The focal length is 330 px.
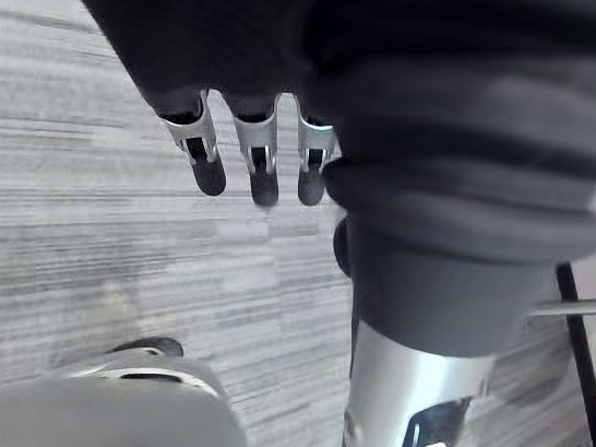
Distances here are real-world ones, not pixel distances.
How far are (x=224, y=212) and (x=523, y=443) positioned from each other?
1.031m

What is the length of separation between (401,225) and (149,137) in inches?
23.53

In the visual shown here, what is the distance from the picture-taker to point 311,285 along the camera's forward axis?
2.167 ft

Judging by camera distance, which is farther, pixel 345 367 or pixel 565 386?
pixel 565 386

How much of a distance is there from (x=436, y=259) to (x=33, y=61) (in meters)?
0.666

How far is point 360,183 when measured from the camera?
0.063m

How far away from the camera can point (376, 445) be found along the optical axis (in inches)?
3.14

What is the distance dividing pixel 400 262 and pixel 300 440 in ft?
2.118

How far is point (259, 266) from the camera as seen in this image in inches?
24.32

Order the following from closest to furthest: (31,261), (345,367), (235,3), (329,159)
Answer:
(235,3), (329,159), (31,261), (345,367)

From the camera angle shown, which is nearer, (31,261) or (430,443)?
(430,443)

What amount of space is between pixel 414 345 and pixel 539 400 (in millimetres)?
1227

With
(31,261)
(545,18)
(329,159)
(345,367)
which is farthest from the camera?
(345,367)

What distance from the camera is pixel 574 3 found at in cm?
3.5

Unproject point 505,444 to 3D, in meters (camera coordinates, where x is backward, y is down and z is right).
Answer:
(-0.818, 0.598, 0.564)

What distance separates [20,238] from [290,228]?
405mm

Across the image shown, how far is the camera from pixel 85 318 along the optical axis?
48.5cm

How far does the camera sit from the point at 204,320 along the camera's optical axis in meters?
0.553

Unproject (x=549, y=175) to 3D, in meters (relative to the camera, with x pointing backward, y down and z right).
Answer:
(-0.050, -0.008, 0.039)

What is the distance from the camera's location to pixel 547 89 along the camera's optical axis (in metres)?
0.044

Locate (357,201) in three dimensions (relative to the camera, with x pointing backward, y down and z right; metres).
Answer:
(-0.064, -0.004, 0.012)

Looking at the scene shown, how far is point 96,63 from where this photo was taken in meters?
0.567
